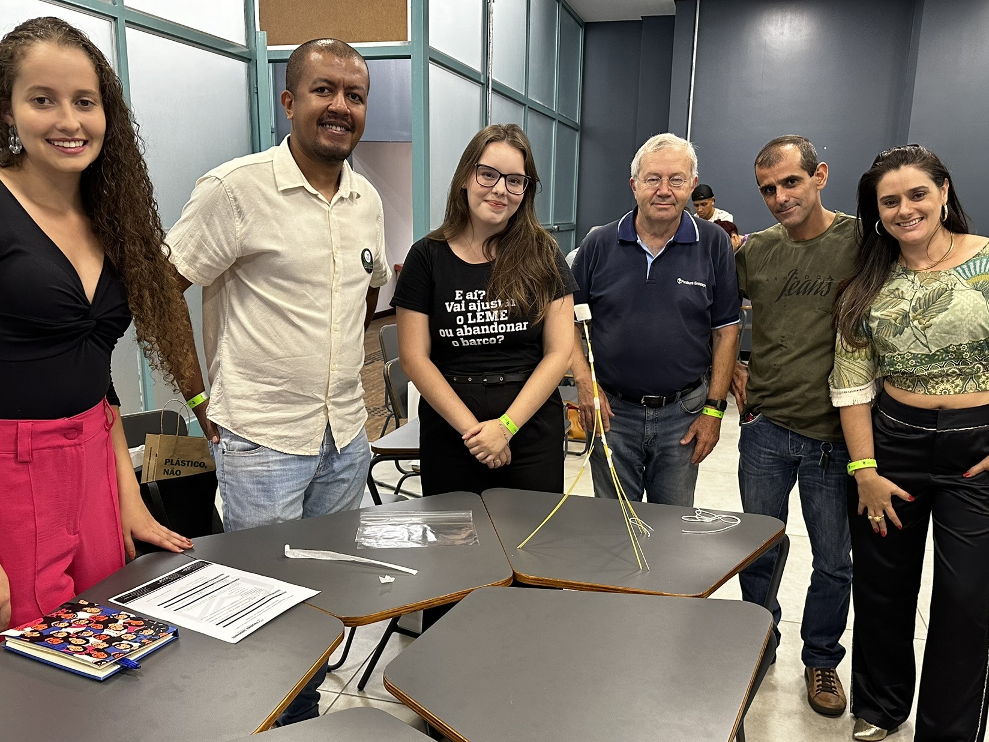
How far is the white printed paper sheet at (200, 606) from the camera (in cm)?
142.4
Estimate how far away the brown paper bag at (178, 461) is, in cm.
199.3
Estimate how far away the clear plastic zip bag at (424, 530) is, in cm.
181.1
